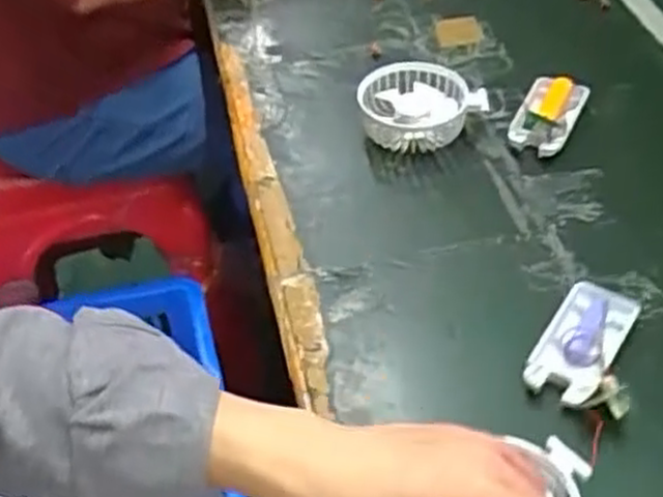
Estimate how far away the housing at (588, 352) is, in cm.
53.8
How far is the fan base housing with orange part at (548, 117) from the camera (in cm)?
67.5
